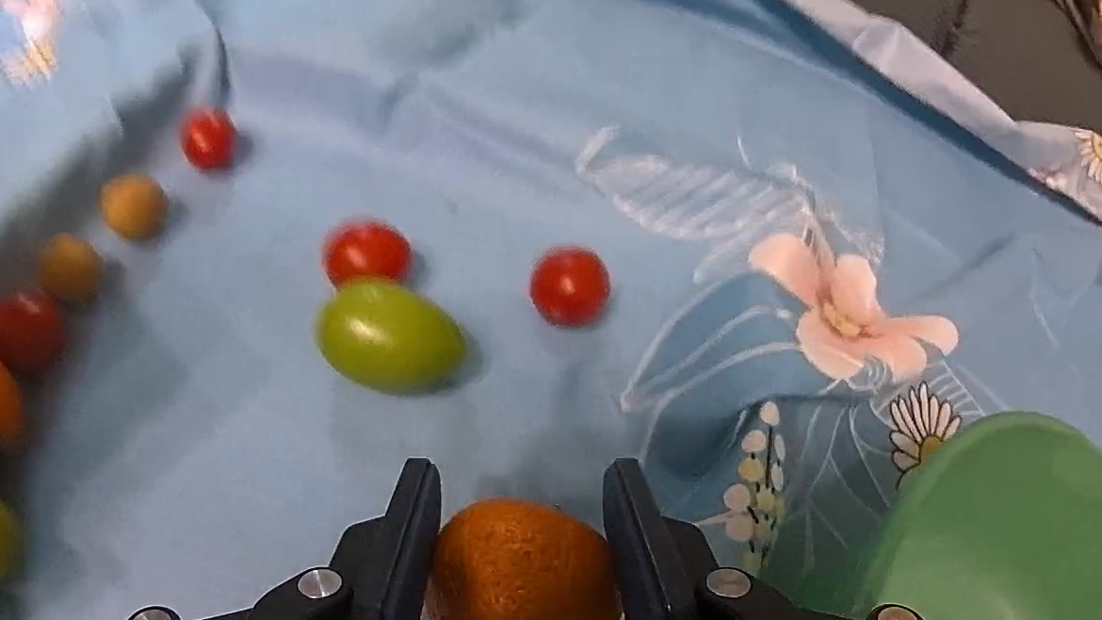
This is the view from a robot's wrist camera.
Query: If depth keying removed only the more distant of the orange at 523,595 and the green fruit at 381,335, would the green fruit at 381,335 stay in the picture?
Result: no
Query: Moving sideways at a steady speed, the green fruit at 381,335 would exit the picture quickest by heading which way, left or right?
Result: left
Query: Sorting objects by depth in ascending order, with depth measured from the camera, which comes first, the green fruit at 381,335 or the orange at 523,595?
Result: the orange
